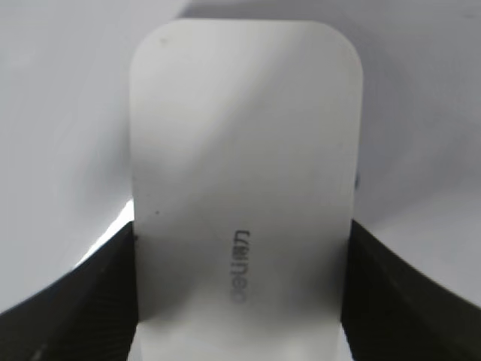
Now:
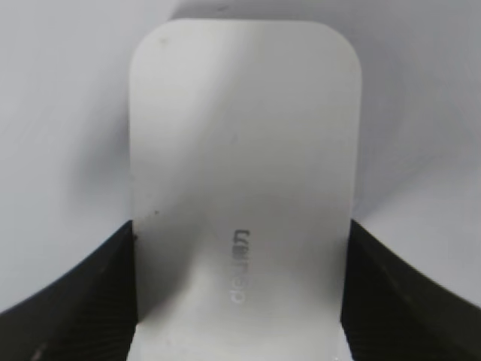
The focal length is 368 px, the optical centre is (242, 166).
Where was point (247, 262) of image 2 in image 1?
moved
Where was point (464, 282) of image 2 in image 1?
out of view
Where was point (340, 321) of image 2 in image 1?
moved
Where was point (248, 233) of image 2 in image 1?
moved
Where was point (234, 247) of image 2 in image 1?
moved
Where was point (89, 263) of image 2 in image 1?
on the gripper
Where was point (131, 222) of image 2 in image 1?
on the gripper
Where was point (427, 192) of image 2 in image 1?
out of view
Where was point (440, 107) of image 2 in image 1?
out of view
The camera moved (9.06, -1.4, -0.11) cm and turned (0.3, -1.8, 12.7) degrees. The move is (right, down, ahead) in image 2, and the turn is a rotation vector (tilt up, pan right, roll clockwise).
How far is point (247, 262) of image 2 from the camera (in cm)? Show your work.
In image 1: it moved, so can't triangulate
Depth ≈ 11.1 cm
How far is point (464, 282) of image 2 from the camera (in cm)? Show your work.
In image 1: out of view, so can't triangulate
Depth ≈ 14.2 cm
